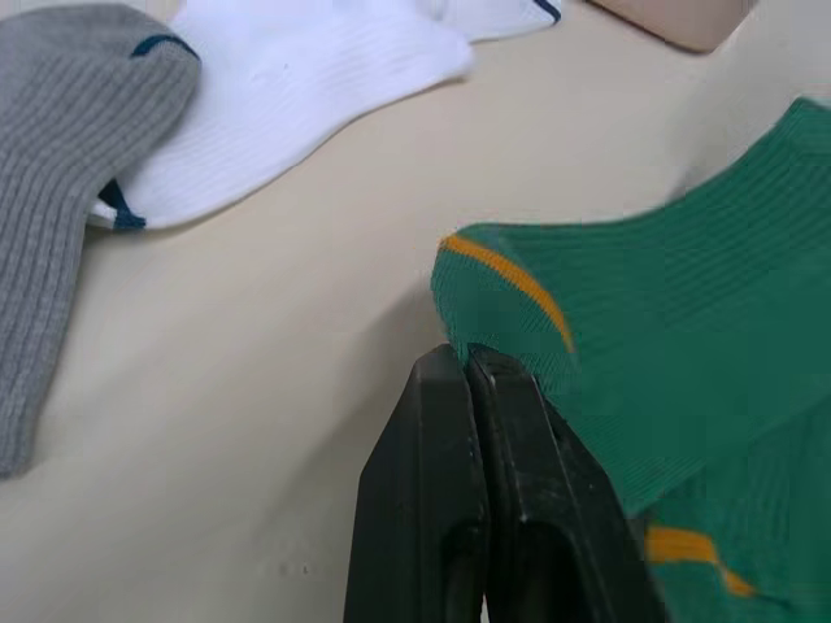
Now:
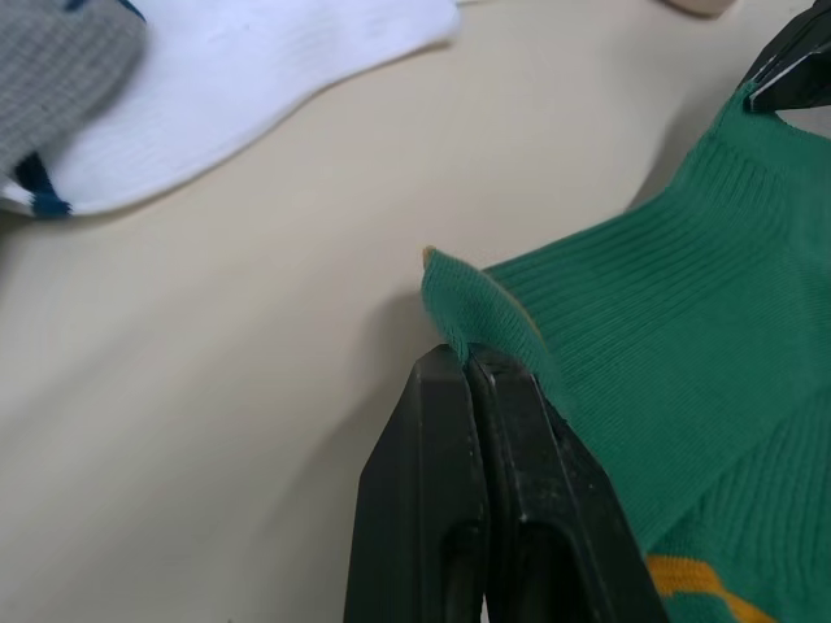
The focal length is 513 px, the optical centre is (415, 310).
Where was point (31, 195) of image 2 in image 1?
[115, 211]
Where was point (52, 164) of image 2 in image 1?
[126, 186]
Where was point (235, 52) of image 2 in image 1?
[277, 88]
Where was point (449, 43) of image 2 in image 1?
[465, 78]
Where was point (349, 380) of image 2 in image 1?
[383, 372]
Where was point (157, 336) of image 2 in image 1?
[217, 333]
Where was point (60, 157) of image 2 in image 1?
[132, 180]
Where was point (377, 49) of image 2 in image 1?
[401, 84]
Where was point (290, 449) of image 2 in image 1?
[334, 429]
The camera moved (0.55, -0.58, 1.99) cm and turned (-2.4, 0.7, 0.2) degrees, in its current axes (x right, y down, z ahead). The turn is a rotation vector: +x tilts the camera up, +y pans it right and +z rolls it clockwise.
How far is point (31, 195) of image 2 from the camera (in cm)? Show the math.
In image 1: (115, 211)
Lens distortion: small
Without the rotation = (115, 211) rotated by (2.4, -0.7, -0.2) degrees = (103, 189)
Shift in x = 103 - 31 = 72 px
Pixels from centre = 103 - 415 = -312 px
Depth = (focal length · move right - pixels from centre · move ahead) / shift = (513 · 0.55 - (-312) · 1.99) / 72 = (282.15 - (-620.88)) / 72 = 903.03 / 72 = 12.5 cm
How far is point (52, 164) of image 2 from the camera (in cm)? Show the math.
In image 1: (126, 186)
Lens distortion: small
Without the rotation = (126, 186) rotated by (2.4, -0.7, -0.2) degrees = (114, 163)
Shift in x = 114 - 52 = 62 px
Pixels from centre = 114 - 415 = -301 px
Depth = (focal length · move right - pixels from centre · move ahead) / shift = (513 · 0.55 - (-301) · 1.99) / 62 = (282.15 - (-598.99)) / 62 = 881.14 / 62 = 14.2 cm
